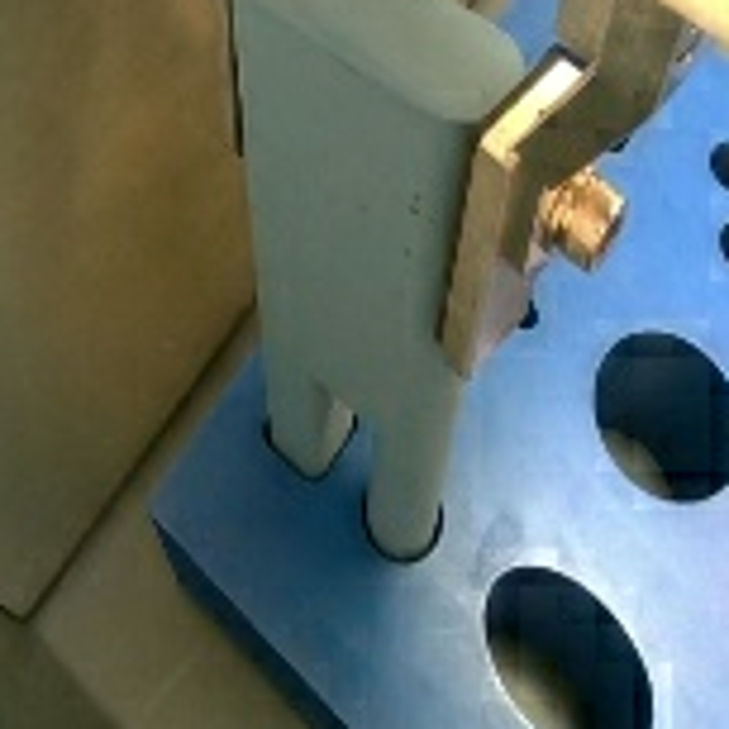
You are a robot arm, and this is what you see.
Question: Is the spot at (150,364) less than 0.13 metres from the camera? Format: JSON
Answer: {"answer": false}

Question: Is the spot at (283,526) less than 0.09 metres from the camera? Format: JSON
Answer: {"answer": false}

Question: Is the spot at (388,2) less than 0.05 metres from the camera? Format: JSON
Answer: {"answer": false}

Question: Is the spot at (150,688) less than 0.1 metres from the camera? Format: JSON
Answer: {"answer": false}

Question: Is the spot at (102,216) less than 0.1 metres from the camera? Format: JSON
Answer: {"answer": false}

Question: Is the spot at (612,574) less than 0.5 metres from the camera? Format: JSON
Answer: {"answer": true}

